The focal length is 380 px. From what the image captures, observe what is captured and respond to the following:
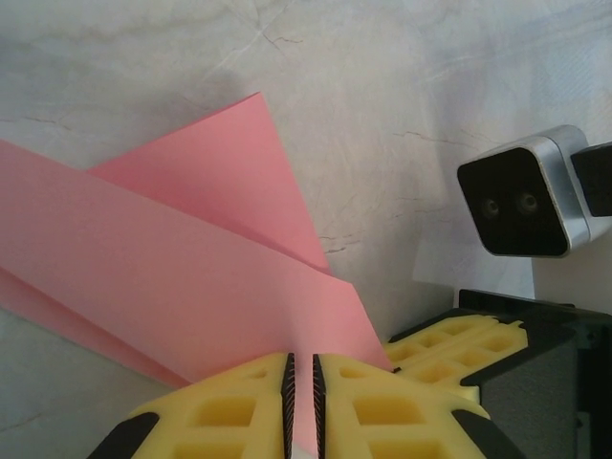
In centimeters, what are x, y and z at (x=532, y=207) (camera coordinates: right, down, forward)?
(8.2, -0.8, 13.1)

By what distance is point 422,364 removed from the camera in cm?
11.9

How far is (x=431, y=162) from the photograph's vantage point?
0.165 metres

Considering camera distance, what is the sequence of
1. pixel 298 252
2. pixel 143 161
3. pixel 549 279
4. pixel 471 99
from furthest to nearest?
1. pixel 471 99
2. pixel 549 279
3. pixel 298 252
4. pixel 143 161

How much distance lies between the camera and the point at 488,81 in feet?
0.658

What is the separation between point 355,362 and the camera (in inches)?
3.24

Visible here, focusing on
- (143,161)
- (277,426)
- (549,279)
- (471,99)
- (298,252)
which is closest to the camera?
(277,426)

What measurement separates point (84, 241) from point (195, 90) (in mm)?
44

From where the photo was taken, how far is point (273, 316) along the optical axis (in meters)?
0.100

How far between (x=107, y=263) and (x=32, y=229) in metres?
0.014

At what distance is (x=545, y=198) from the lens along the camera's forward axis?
0.409 ft

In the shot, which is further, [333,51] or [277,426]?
[333,51]

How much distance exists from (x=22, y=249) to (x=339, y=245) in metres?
0.087

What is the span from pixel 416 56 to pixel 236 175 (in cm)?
10.5

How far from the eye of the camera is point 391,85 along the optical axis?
0.473 ft

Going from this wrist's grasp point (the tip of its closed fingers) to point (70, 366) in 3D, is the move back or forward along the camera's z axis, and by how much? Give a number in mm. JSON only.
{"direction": "back", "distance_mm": 17}

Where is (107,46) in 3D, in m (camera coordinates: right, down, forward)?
(-0.041, -0.039, 0.079)

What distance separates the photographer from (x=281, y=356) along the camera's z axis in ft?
0.283

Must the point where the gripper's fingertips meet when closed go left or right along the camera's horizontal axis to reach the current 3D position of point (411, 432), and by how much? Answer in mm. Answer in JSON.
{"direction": "right", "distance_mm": 16}

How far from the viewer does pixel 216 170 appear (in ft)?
0.303

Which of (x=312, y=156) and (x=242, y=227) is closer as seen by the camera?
(x=242, y=227)

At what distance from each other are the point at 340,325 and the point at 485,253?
0.416ft

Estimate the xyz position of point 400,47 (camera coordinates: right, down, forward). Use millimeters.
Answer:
(39, -73, 147)

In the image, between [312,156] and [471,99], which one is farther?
[471,99]

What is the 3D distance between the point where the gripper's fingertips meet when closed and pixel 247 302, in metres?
0.022

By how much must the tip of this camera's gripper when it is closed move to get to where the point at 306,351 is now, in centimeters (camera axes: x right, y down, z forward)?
(0.1, -0.1, 1.5)
